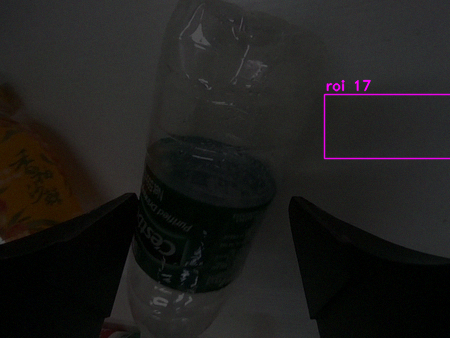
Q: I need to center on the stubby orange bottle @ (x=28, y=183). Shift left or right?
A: Left.
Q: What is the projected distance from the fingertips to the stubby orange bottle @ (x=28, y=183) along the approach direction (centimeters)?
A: 0.9 cm.
